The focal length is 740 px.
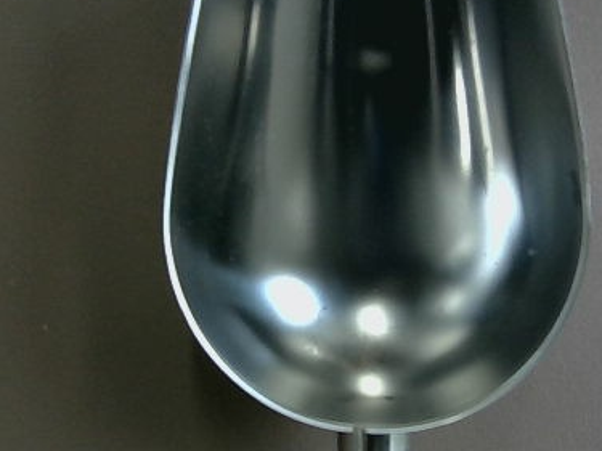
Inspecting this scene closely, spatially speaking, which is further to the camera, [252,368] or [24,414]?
[24,414]

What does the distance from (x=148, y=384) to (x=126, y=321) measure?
0.062 feet

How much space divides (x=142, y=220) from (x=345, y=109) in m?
0.074

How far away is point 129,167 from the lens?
0.215m

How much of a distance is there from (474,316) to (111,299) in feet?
0.337

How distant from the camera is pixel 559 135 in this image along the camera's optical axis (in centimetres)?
17.7

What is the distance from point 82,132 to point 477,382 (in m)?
0.129

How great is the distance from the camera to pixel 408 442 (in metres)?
0.202

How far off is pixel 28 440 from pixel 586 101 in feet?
0.613

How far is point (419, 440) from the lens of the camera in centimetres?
20.7

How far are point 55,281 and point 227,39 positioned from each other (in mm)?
87

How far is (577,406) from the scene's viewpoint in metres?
0.207

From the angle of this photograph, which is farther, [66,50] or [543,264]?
[66,50]

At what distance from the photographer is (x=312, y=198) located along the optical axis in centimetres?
17.2

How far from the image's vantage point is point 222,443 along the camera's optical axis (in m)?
0.208

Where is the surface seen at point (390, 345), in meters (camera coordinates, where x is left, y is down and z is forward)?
(-0.021, 0.028, 0.171)

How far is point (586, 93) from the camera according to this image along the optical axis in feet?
0.708

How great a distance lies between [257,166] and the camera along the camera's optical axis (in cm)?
17.3

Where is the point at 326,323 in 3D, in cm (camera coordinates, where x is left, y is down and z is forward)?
(-0.6, 2.3, 17.1)

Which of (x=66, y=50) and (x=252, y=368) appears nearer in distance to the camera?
(x=252, y=368)

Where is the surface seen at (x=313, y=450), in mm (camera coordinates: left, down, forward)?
(-4, 64, 207)
